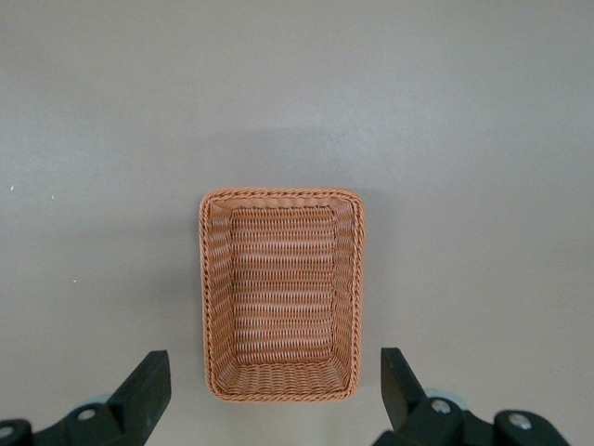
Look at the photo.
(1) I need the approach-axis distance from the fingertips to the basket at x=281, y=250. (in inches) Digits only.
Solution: 16.9
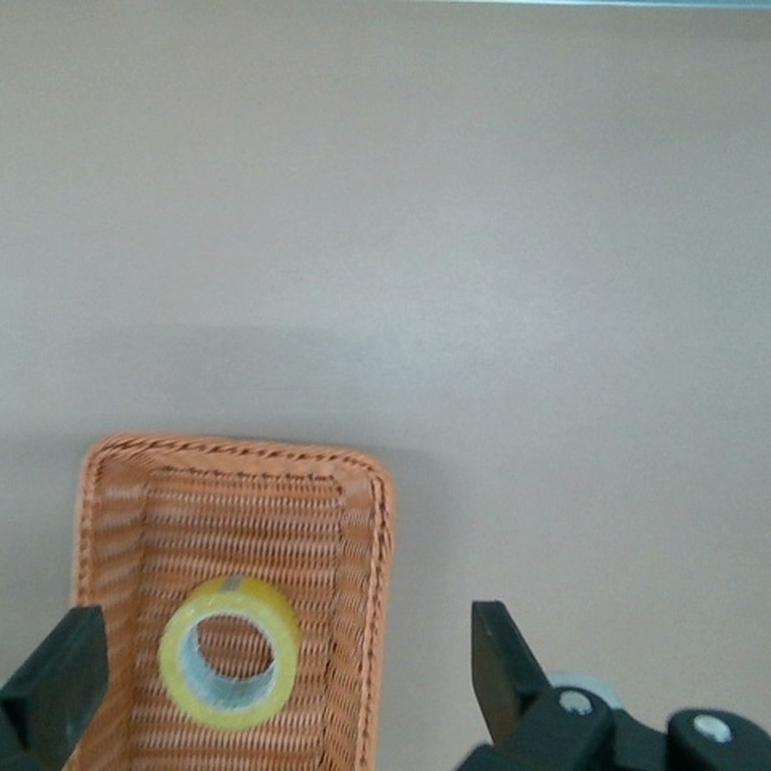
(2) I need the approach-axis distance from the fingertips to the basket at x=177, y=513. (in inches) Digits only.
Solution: 14.4
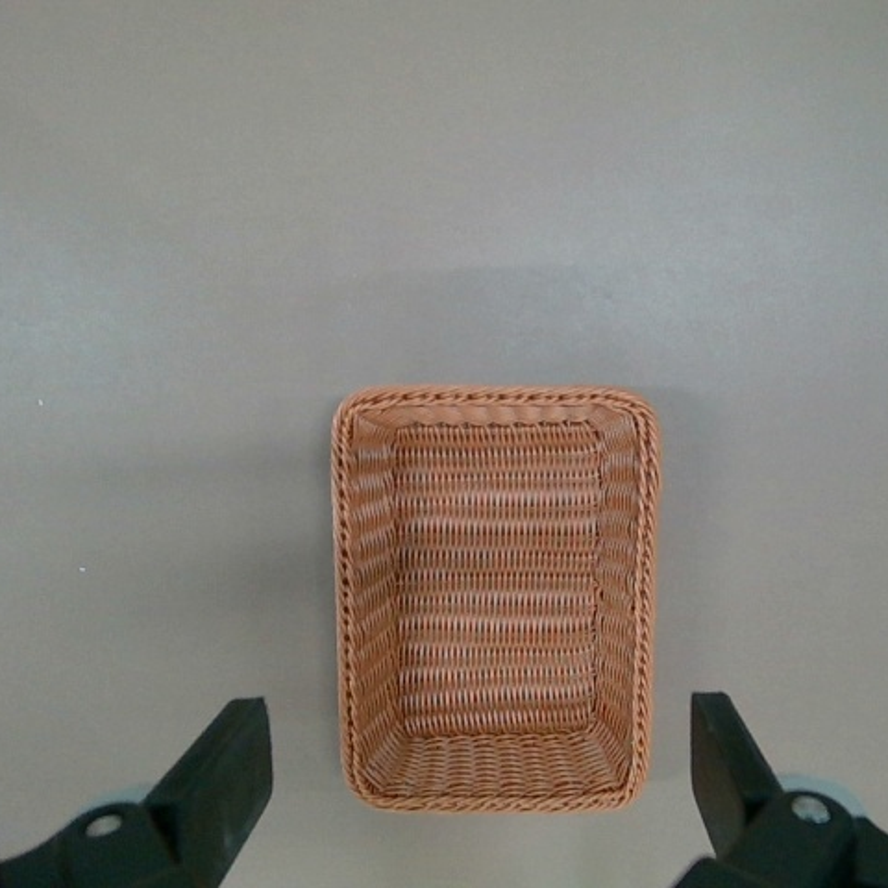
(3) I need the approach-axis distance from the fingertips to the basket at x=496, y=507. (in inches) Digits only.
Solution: 16.9
